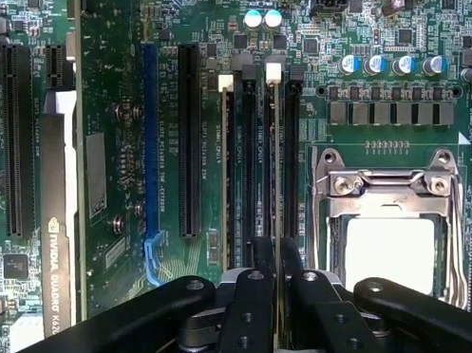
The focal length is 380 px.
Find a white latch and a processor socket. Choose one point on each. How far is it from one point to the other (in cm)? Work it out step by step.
White latch: at (224, 83), depth ≈ 16.0 cm
Processor socket: at (390, 235), depth ≈ 17.7 cm
Gap across the image ≈ 10.5 cm
Depth gap = 17.7 − 16.0 = 1.7 cm
Straight-line distance = √(gap across the image² + depth gap²) = √(10.5² + 1.7²) = 10.6 cm
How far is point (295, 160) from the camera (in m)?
0.179
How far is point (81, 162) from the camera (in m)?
0.111
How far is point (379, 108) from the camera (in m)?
0.175
